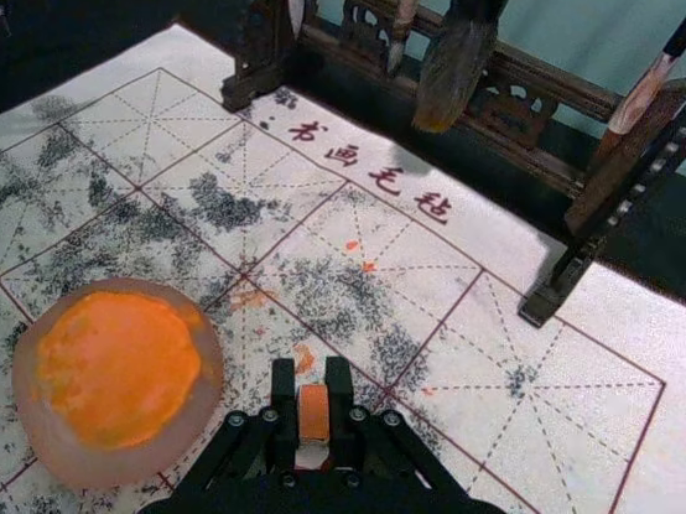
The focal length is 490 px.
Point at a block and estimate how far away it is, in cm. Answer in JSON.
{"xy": [312, 411], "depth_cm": 15.0}
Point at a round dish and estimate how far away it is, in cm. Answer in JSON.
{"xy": [212, 382], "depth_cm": 22.7}
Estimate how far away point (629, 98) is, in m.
0.20
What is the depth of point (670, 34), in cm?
29.7
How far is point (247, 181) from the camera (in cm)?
32.8
